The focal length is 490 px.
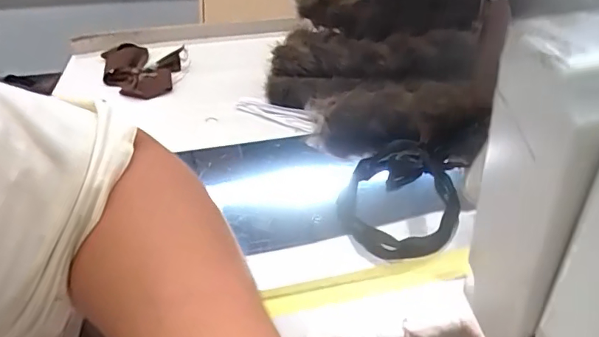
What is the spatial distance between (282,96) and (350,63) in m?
0.087

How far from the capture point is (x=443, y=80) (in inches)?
19.46

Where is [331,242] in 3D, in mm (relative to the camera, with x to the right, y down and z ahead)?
(27, 58, 396)

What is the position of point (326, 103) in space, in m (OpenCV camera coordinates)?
(0.030, -0.069, 0.512)

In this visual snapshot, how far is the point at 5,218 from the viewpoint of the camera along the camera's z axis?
27.6 centimetres

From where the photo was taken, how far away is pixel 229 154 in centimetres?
51.1

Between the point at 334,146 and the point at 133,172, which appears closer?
the point at 133,172

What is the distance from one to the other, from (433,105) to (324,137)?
118 mm

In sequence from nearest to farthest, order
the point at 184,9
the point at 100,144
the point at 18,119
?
the point at 18,119 → the point at 100,144 → the point at 184,9

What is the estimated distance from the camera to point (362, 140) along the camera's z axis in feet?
1.610

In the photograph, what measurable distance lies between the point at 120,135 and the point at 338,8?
323 millimetres

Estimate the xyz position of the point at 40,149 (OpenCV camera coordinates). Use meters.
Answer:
(-0.143, -0.012, 0.299)

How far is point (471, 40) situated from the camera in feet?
1.580

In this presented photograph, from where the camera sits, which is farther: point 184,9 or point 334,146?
point 184,9

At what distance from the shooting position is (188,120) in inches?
23.23

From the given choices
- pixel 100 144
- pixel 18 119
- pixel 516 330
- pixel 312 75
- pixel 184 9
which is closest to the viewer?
pixel 516 330

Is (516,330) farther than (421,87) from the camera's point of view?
No

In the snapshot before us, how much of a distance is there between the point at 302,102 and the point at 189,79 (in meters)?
0.189

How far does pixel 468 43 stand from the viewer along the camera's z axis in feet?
1.585

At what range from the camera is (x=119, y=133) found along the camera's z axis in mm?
346

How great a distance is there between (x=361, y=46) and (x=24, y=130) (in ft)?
1.143

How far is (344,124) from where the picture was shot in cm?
49.1

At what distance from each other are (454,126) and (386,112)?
71 millimetres
